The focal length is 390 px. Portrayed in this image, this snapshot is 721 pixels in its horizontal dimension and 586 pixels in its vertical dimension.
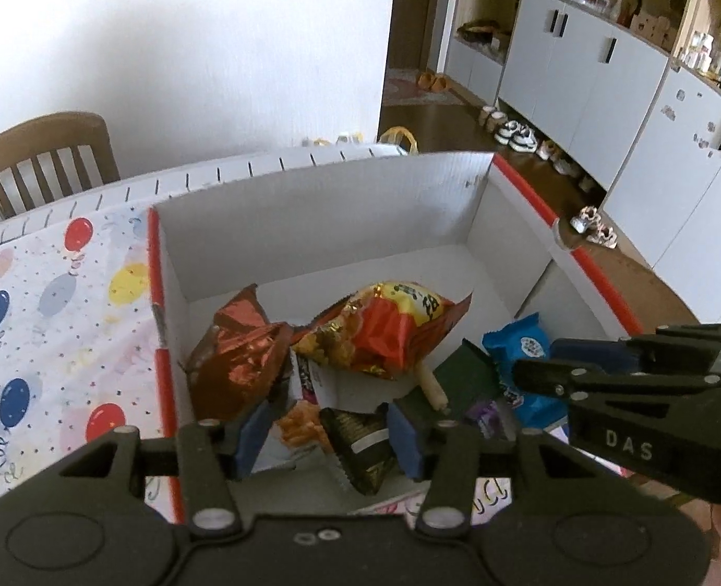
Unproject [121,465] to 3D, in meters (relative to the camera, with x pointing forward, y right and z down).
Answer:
(0.068, -0.053, 0.038)

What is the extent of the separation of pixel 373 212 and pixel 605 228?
167.4cm

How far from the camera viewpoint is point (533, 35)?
164.3cm

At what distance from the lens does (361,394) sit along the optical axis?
26.6cm

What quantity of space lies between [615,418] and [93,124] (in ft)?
2.490

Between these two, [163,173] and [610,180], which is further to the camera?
[610,180]

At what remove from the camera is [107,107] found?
80.0 cm

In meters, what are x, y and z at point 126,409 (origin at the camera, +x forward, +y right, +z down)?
(0.241, -0.173, 0.085)

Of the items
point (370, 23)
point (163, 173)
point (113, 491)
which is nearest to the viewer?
point (113, 491)

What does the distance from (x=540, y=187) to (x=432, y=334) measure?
1903 millimetres

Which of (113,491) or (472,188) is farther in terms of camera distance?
(472,188)

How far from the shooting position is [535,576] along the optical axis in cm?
4.2

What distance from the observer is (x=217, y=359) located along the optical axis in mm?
191

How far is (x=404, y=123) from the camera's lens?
2.105 metres

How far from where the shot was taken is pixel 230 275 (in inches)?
11.87

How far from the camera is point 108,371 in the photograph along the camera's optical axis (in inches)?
10.15

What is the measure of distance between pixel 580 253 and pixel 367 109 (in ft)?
3.515

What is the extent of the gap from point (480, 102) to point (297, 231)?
249.3cm

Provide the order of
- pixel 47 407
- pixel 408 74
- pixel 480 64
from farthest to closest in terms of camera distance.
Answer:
pixel 408 74, pixel 480 64, pixel 47 407

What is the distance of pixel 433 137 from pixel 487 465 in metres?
2.172

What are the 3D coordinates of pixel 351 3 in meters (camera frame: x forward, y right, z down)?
(0.844, -0.006, -0.790)

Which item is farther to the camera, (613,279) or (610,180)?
(610,180)

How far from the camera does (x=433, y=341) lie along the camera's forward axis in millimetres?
249
